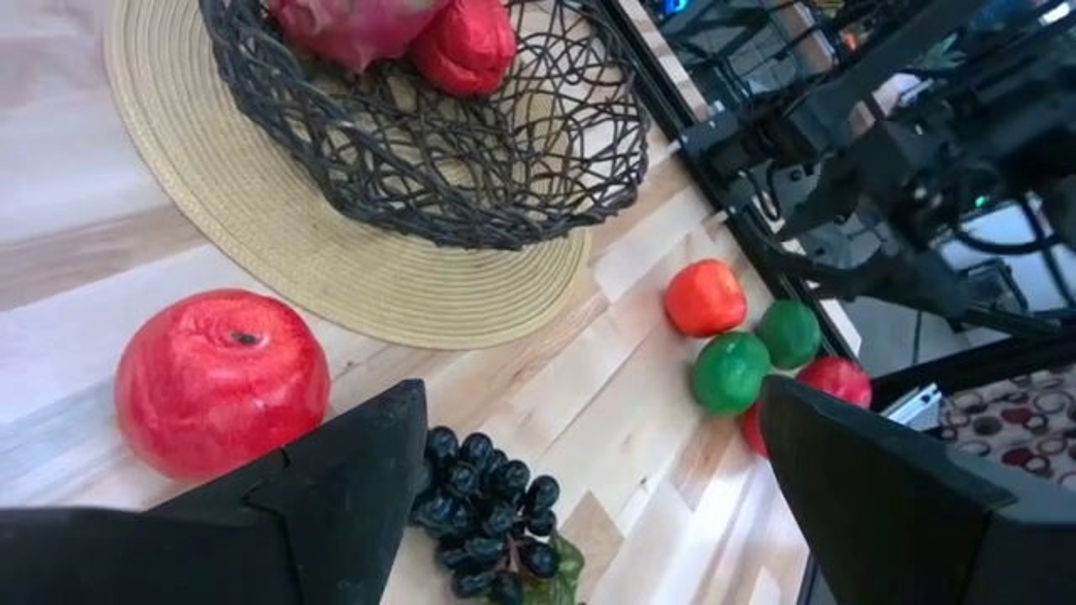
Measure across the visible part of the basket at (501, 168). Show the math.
Physical size ≈ 26.5 cm
Edge pixels: (259, 125), (648, 125)
Apparent size = 648 − 259 = 389 px
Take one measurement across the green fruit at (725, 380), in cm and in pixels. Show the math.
Physical size ≈ 8.0 cm
Edge pixels: (711, 410), (749, 333)
Apparent size = √((749 − 711)² + (410 − 333)²) = 86 px
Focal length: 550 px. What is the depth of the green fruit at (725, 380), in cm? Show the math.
Distance = focal length × physical size ÷ apparent size = 550 × 8.0 ÷ 86 = 51.2 cm
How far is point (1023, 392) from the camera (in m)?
2.637
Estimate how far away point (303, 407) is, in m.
0.230
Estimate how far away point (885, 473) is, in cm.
7.1
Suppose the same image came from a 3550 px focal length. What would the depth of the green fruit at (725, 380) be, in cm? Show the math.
Distance = focal length × physical size ÷ apparent size = 3550 × 8.0 ÷ 86 = 330.2 cm
